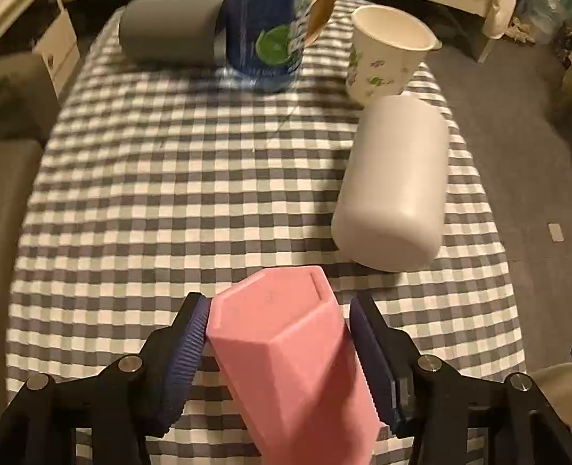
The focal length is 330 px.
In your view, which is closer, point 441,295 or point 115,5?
point 441,295

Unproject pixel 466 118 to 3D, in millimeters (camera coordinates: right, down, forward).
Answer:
(684, -421, 1046)

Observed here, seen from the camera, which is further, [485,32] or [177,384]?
[485,32]

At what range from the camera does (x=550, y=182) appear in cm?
97.8

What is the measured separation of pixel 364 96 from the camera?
0.883 feet

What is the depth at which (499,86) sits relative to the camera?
3.899 ft

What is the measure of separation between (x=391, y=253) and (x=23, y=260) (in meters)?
0.265

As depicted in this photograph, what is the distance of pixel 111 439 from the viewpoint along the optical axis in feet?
0.167

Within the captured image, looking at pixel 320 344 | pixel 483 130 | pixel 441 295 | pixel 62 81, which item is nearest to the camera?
pixel 320 344

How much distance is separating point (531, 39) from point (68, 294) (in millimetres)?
2592

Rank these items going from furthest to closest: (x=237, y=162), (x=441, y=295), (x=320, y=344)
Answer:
(x=237, y=162) → (x=441, y=295) → (x=320, y=344)

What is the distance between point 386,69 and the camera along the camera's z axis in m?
0.232

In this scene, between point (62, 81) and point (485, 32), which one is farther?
point (485, 32)

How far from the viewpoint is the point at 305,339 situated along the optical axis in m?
0.098

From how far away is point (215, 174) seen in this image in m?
0.240

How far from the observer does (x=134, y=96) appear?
263 millimetres

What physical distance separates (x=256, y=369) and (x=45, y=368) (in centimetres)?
17.9

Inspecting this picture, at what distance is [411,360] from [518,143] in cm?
136.8

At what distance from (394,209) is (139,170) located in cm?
18.6

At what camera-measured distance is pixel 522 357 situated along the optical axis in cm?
20.1

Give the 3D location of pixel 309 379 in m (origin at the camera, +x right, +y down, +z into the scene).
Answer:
(0.008, 0.047, 0.098)

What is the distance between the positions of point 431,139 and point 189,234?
0.568ft

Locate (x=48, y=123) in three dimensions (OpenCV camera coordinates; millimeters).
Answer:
(-475, -212, 504)
